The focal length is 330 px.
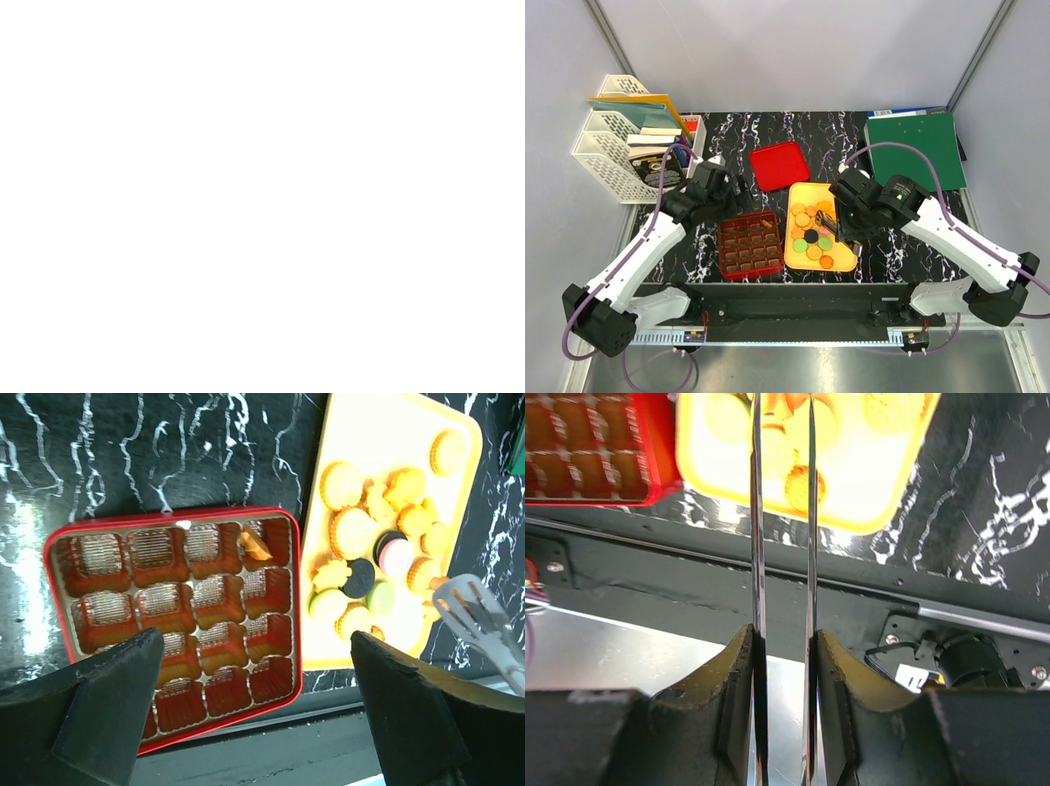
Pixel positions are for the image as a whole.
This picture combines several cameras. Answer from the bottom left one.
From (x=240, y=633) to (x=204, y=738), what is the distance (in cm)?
14.9

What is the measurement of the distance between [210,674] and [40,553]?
0.535ft

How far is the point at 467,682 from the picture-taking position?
3.46 inches

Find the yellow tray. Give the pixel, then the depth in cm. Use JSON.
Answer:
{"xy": [386, 432], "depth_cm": 33.9}

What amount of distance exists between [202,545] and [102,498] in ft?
0.288

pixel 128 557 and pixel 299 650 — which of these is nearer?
pixel 128 557

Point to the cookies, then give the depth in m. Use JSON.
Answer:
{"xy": [361, 532], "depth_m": 0.331}

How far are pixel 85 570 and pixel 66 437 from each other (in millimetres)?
98

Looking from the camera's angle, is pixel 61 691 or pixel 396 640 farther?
pixel 396 640

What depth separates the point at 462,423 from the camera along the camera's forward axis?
1.223 ft

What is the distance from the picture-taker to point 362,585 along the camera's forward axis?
363mm

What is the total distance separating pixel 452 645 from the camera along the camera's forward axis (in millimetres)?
487

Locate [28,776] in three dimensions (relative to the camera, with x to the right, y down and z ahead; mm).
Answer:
(-48, 38, 65)

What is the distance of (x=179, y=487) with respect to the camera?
0.274 m

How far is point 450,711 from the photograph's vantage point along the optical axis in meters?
0.073

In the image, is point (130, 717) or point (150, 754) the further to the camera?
point (150, 754)

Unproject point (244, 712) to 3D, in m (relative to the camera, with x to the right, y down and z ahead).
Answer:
(-0.016, 0.114, 0.296)

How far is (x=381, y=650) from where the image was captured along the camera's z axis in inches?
4.56

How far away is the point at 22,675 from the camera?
261 mm
